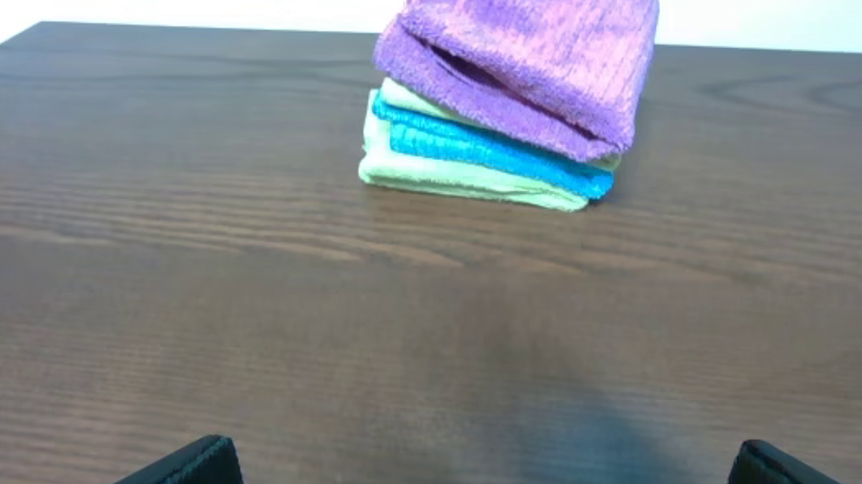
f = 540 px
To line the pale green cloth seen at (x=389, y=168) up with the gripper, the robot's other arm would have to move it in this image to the right.
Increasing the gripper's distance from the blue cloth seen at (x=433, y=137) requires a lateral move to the right.
